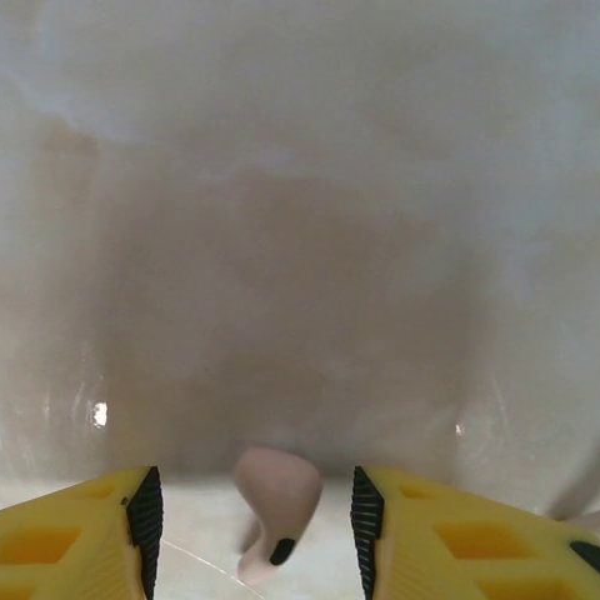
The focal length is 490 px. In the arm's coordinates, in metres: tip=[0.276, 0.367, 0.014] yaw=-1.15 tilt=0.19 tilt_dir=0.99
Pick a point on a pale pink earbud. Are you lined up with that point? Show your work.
Pale pink earbud: pixel (278, 481)
Where the gripper would land: (259, 482)
Gap right in the image ≈ 0.003 m
Gap up in the image ≈ 0.000 m
Image right, in the arm's axes = (cos(yaw), sin(yaw)) = (cos(-1.15), sin(-1.15)) = (0.408, -0.913)
Image up, in the arm's axes = (-sin(yaw), cos(yaw)) = (0.913, 0.408)
Move = gap right × image right + gap up × image up = 0.003 × (0.408, -0.913) + 0.000 × (0.913, 0.408) = (0.001, -0.003) m
Target = tip + move = (0.276, 0.367) + (0.001, -0.003) = (0.277, 0.364) m
Distance to move = √(0.001² + (-0.003)²) = 0.003 m
Lined up (within 0.02 m)? 0.003 < 0.02, so yes
